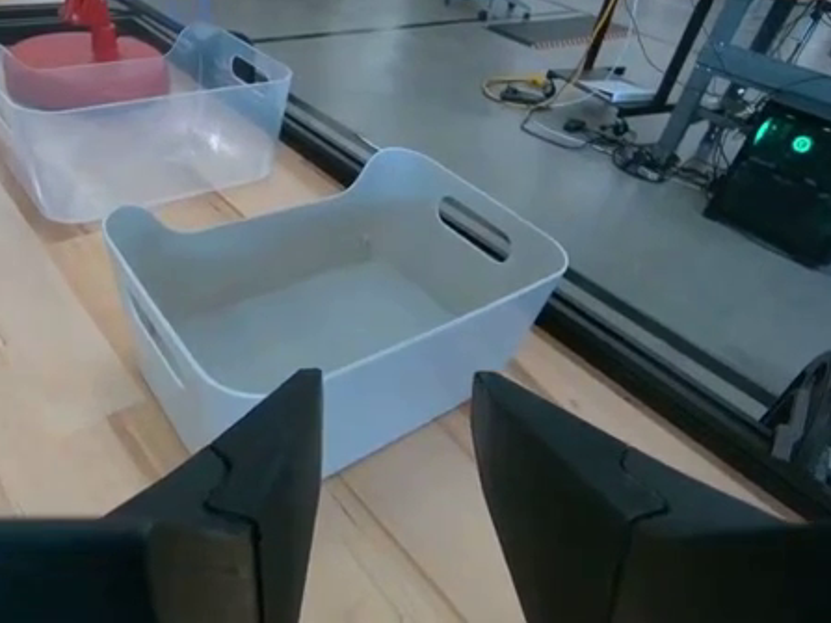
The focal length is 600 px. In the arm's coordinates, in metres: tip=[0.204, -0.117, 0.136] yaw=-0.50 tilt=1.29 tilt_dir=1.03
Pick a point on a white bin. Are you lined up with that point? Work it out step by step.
White bin: pixel (342, 287)
Where the gripper would land if lowered vertically: below the picture
Offset right in the picture ≈ 0.010 m
Offset up in the picture ≈ 0.234 m
Picture right, in the arm's axes = (cos(yaw), sin(yaw)) = (cos(-0.50), sin(-0.50)) = (0.878, -0.479)
Picture up, in the arm's axes = (-sin(yaw), cos(yaw)) = (0.479, 0.878)
Move = offset right * picture right + offset up * picture up = 0.010 * (0.878, -0.479) + 0.234 * (0.479, 0.878) = (0.121, 0.201) m
New position = tip + move = (0.204, -0.117) + (0.121, 0.201) = (0.325, 0.084) m
Distance to move = sqrt(0.121^2 + 0.201^2) = 0.235 m
Lined up (within 0.02 m)? 0.235 >= 0.02, so no
